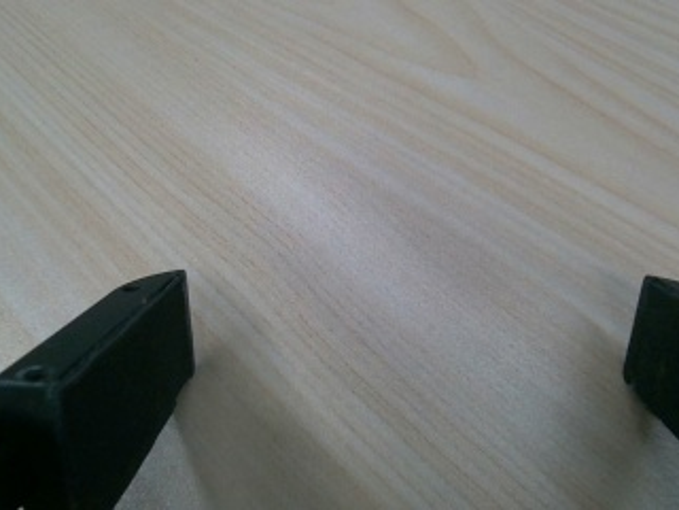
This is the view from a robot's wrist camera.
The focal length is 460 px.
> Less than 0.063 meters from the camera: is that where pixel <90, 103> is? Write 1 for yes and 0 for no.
0
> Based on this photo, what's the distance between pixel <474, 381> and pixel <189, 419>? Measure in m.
0.060 meters
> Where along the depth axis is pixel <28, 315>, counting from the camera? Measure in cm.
10.8 centimeters
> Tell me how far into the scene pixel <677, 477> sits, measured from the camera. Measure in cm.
8.7 centimeters
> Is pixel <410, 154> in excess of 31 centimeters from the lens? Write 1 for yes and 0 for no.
0
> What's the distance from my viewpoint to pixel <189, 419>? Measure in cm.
9.6 centimeters
